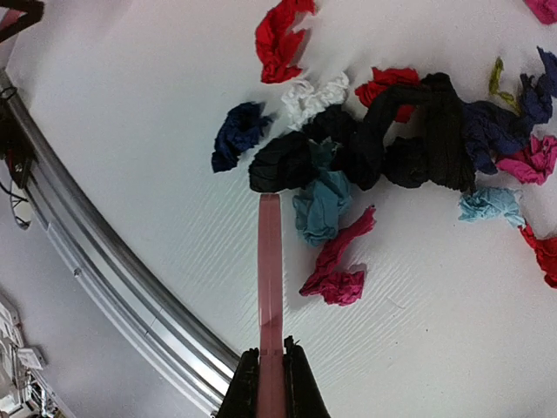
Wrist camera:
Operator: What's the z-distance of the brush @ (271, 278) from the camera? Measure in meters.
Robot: roughly 0.117 m
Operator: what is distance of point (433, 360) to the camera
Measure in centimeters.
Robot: roughly 21.1 cm
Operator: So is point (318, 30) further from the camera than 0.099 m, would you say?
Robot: yes
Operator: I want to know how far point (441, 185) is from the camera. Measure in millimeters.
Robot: roughly 180 mm
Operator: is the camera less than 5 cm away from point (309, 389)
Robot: no
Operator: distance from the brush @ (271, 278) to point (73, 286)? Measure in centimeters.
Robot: roughly 36.0 cm
